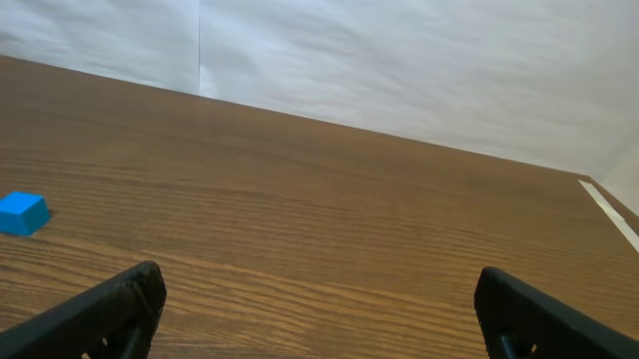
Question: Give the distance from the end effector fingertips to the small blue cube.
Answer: Approximately 31.0 centimeters

